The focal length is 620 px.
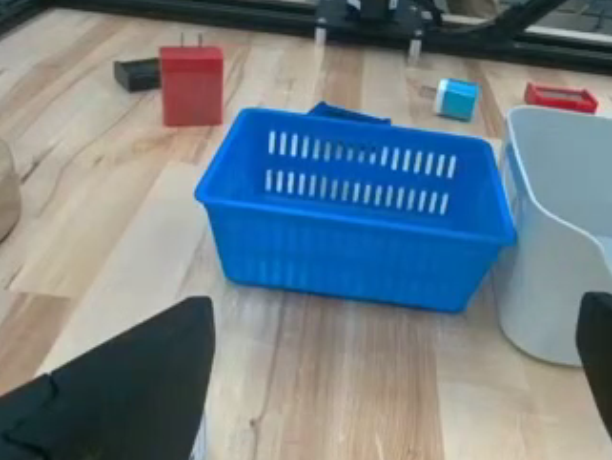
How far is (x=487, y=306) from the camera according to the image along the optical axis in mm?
332

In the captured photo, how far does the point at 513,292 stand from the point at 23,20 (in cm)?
60.8

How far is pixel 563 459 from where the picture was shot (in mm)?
254

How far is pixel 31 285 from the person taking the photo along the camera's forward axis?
32.1 cm

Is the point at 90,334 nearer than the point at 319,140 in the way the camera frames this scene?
Yes

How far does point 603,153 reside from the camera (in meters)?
0.348

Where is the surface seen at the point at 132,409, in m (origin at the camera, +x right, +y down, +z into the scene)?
(-0.021, 0.021, 0.076)

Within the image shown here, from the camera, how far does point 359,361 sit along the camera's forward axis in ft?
0.959

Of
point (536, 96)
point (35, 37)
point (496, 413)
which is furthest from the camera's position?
point (35, 37)

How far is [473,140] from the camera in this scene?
361 mm

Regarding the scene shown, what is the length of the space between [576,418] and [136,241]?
0.811 feet

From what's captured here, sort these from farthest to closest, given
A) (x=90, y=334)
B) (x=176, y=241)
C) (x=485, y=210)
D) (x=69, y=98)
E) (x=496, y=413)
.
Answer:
(x=69, y=98)
(x=176, y=241)
(x=485, y=210)
(x=90, y=334)
(x=496, y=413)

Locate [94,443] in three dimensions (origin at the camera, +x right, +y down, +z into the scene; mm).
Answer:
(-22, 23, 68)

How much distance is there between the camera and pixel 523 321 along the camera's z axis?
0.293 meters

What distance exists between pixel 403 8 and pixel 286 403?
1.833 feet

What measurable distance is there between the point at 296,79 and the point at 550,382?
1.297ft

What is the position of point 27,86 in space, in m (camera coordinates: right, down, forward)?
(-0.230, -0.119, 0.526)

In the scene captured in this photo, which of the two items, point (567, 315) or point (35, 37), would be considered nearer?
point (567, 315)

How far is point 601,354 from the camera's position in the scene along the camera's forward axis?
0.319ft

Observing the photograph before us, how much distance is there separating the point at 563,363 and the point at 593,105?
1.190ft

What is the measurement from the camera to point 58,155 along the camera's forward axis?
435 mm

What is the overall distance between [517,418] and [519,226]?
0.285 ft

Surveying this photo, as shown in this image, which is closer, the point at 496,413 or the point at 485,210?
the point at 496,413
